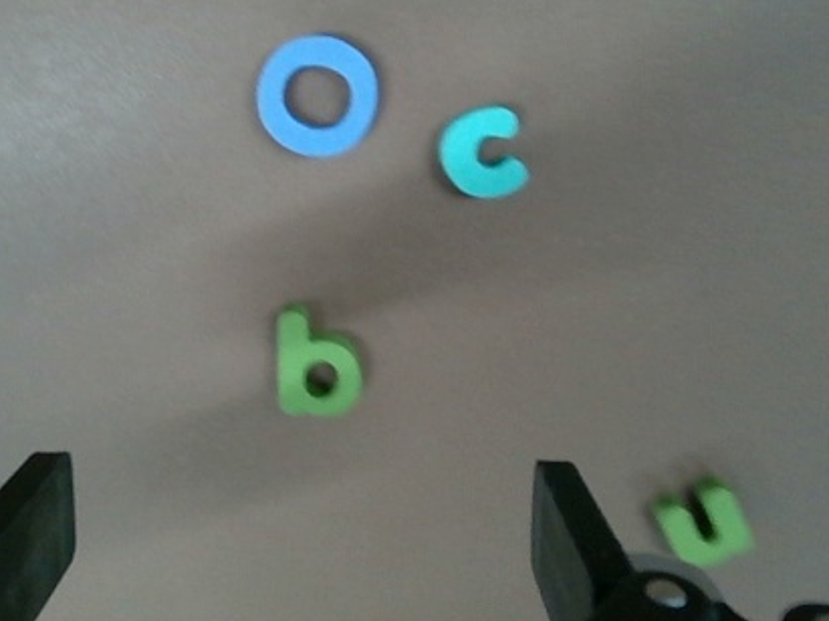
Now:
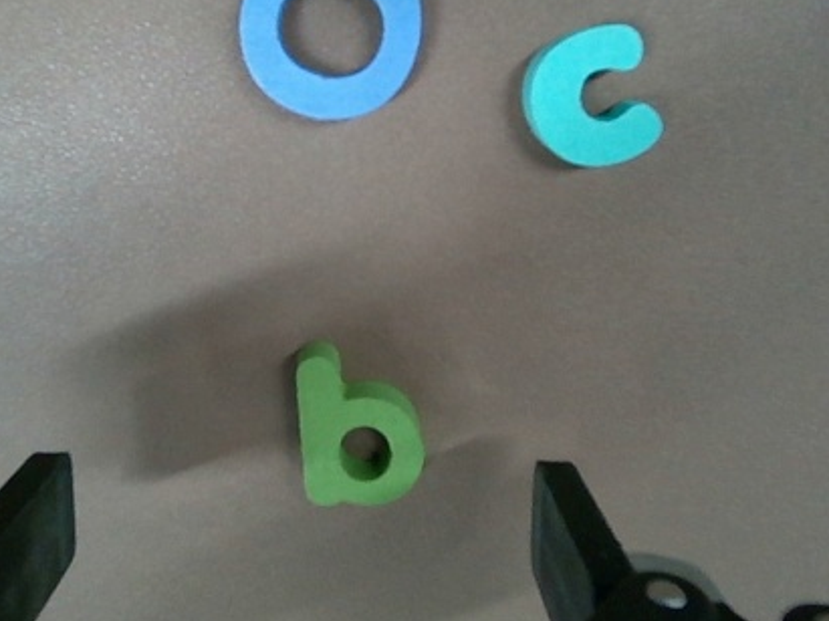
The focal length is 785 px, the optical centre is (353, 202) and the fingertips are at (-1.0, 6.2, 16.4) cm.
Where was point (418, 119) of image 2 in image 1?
[370, 158]
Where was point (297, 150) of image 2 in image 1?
[289, 173]
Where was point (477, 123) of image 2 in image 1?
[408, 163]
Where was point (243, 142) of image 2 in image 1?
[252, 164]
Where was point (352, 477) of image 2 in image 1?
[311, 395]
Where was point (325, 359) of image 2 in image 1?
[298, 314]
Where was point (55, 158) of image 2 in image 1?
[115, 162]
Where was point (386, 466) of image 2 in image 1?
[335, 389]
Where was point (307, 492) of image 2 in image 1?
[280, 405]
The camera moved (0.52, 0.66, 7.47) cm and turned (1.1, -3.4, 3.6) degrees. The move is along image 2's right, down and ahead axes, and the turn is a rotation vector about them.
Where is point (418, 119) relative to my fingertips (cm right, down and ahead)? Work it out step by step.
Match in image 1: (370, 158)
Lens distortion: small
Without the rotation = (370, 158) rotated by (-1.1, 3.4, -3.6) degrees = (414, 171)
Disparity in y = 171 - 119 = 52 px
Pixels from centre = 171 - 202 = -31 px
Depth = (focal length * move down - pixels from centre * move ahead) / disparity = (785 * 0.66 - (-31) * 7.47) / 52 = (518.1 - (-231.57)) / 52 = 749.67 / 52 = 14.4 cm
Right of the camera = (x - centre x) * depth / focal length = (418 - 353) * 14.4 / 785 = 1.2 cm
Down from the camera = (y - centre y) * depth / focal length = (119 - 202) * 14.4 / 785 = -1.5 cm
Offset = (right, down, depth) - fingertips = (1.2, -1.5, 14.4) - (-1.0, 6.2, 16.4) = (2.2, -7.7, -2.0) cm
Between the fingers? no
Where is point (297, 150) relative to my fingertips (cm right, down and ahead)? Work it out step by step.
Match in image 1: (289, 173)
Lens distortion: small
Without the rotation = (289, 173) rotated by (-1.1, 3.4, -3.6) degrees = (334, 191)
Disparity in y = 191 - 150 = 41 px
Pixels from centre = 191 - 202 = -11 px
Depth = (focal length * move down - pixels from centre * move ahead) / disparity = (785 * 0.66 - (-11) * 7.47) / 41 = (518.1 - (-82.17)) / 41 = 600.27 / 41 = 14.6 cm
Right of the camera = (x - centre x) * depth / focal length = (297 - 353) * 14.6 / 785 = -1.0 cm
Down from the camera = (y - centre y) * depth / focal length = (150 - 202) * 14.6 / 785 = -1.0 cm
Offset = (right, down, depth) - fingertips = (-1.0, -1.0, 14.6) - (-1.0, 6.2, 16.4) = (0.0, -7.2, -1.8) cm
Between the fingers? no
